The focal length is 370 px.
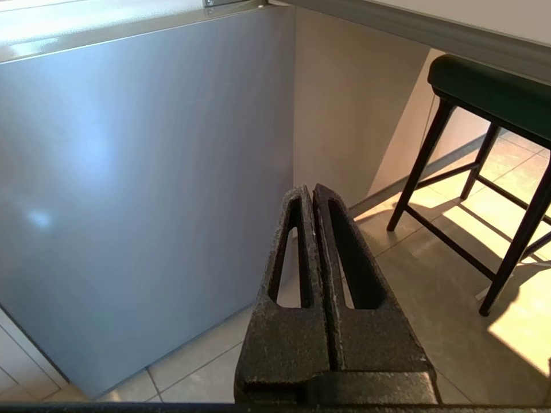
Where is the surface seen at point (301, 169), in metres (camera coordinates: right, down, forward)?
(0.070, -0.100, 1.005)

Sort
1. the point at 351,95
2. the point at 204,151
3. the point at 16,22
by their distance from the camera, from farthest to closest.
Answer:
the point at 351,95, the point at 204,151, the point at 16,22

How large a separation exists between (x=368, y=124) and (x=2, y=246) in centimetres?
90.9

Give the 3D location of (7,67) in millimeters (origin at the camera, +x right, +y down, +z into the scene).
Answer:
(-325, -169, 449)

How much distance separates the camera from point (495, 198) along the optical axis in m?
1.43

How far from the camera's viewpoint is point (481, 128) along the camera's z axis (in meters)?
1.57

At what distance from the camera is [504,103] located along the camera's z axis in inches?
31.63

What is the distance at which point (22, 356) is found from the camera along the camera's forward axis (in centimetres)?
80.3

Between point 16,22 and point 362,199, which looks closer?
point 16,22

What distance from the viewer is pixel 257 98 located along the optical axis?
0.69 meters

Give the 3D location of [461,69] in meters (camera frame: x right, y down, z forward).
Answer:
(0.450, -0.330, 0.881)

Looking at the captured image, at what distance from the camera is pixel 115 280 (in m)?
0.72

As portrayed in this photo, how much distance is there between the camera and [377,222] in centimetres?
132.4

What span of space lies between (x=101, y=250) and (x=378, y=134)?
2.750ft

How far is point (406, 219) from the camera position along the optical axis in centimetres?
134.2

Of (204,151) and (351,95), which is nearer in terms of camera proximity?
(204,151)

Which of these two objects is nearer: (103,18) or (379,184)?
(103,18)

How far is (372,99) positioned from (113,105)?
2.339 feet

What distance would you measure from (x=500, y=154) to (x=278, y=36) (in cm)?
142.5

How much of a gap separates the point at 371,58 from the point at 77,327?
904 mm

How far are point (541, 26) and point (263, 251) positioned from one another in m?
0.74

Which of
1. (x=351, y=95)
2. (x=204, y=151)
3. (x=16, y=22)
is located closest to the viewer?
(x=16, y=22)

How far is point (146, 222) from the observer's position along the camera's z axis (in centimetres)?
69.2
